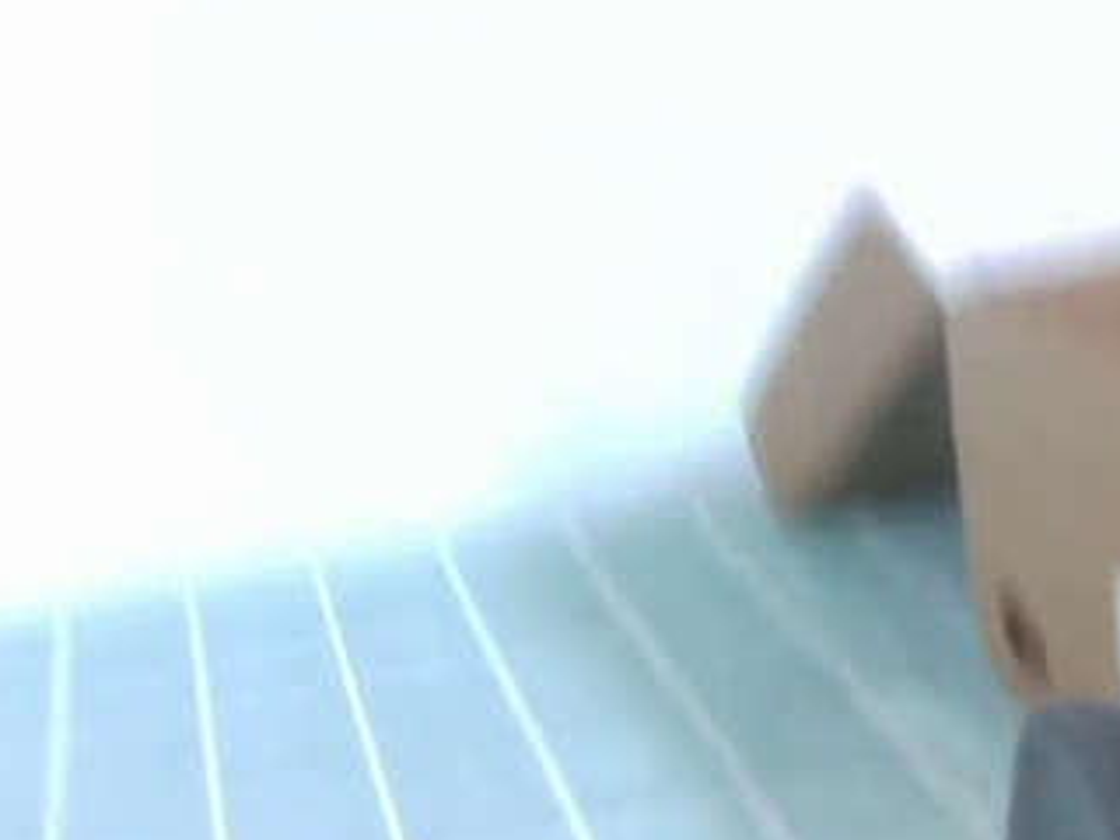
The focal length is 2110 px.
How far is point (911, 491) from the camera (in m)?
0.697
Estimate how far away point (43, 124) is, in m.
0.647
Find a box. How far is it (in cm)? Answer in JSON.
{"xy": [845, 404], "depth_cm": 66.2}
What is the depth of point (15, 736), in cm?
63.7
